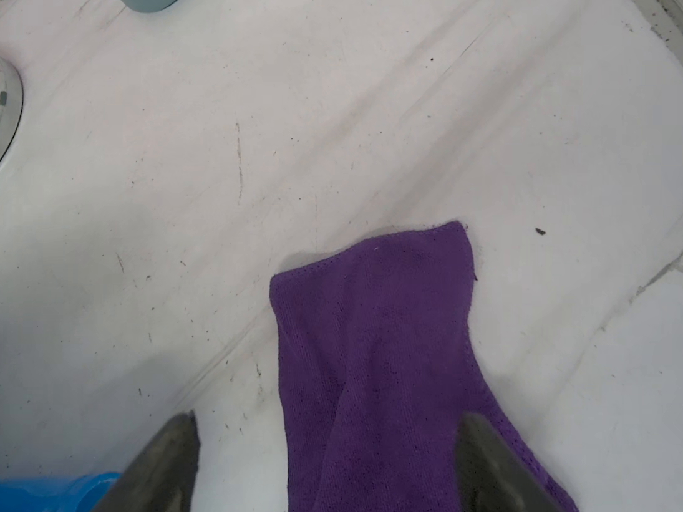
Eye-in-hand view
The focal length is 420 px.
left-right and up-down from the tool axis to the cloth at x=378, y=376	right by 2.6 centimetres, then down by 9.2 centimetres
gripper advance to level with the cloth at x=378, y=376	9.9 centimetres
